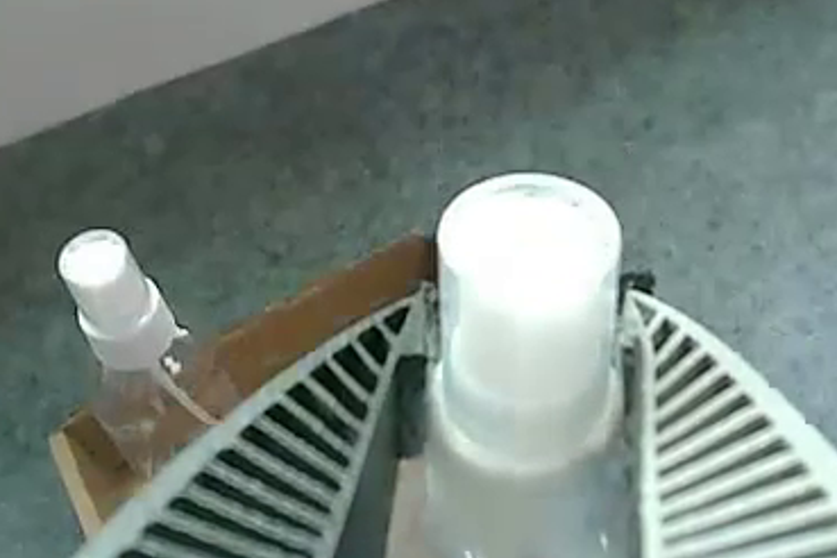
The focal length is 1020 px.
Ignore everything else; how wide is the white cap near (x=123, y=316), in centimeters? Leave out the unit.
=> 2.2
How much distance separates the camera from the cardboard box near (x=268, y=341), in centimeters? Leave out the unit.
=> 37.4
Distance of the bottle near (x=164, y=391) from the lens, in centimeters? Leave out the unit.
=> 29.7
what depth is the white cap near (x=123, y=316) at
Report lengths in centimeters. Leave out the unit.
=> 27.2
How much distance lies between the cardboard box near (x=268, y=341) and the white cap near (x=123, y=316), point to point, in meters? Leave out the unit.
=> 0.106
